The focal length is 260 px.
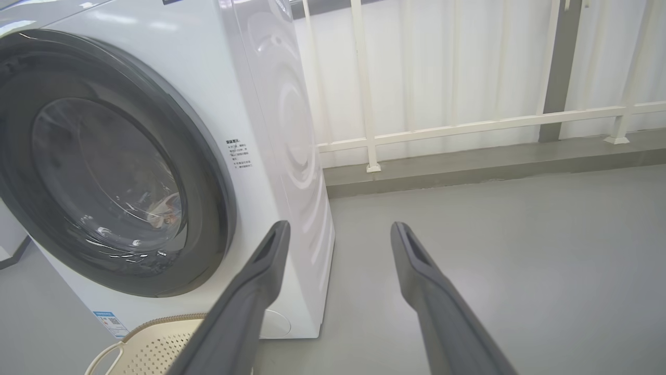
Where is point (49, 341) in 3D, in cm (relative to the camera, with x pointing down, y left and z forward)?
(44.3, 93.2, 79.2)

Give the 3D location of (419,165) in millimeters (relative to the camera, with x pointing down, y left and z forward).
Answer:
(-230, -472, 1362)

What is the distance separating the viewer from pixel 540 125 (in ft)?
4.096

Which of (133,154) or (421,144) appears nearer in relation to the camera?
(133,154)

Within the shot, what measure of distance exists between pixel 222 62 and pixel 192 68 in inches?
1.94

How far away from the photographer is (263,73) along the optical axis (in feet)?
1.446

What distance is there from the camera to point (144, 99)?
364 millimetres

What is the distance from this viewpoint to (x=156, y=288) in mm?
550

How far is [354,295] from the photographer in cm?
75.4

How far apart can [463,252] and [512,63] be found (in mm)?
949

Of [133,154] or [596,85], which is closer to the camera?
[133,154]

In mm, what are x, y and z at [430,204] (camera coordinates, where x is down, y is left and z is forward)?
(-15, -443, 1145)

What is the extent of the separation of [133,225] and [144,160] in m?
0.190

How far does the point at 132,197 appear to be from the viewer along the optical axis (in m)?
0.572

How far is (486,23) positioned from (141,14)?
1.342 meters

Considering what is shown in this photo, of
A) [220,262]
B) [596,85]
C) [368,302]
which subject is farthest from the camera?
[596,85]

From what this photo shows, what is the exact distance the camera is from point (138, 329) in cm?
58.3

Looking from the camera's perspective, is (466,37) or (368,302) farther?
(466,37)

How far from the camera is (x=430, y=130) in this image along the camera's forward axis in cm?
134.3

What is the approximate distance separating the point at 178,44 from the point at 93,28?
0.129 meters

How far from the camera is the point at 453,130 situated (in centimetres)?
131.1

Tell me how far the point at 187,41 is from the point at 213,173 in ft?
0.602

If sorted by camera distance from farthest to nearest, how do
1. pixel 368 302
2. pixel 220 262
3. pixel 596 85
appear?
1. pixel 596 85
2. pixel 368 302
3. pixel 220 262
